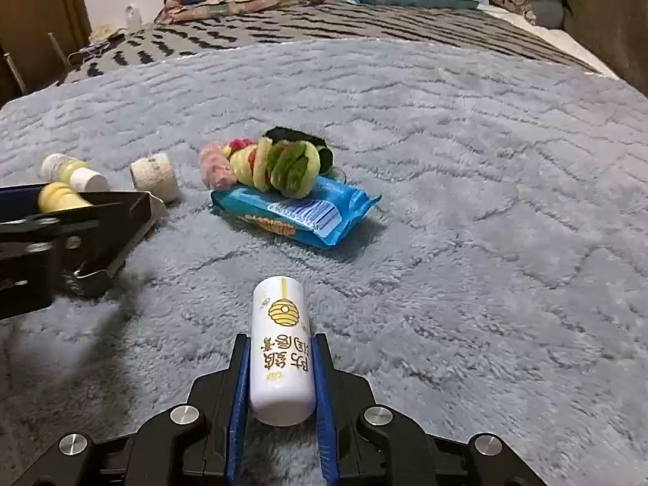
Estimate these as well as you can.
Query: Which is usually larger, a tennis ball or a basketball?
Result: A basketball
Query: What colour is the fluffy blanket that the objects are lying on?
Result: The fluffy blanket is a greyish blue.
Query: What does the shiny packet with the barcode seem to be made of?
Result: It seems to be made of thin plastic film.
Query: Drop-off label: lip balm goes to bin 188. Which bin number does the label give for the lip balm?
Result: The label says the lip balm goes to bin 188.
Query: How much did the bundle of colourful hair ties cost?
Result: I can't tell the price of the hair ties from a photo.
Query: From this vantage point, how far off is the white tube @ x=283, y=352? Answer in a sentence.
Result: From where the picture was taken, the white tube @ x=283, y=352 is about 105mm away.
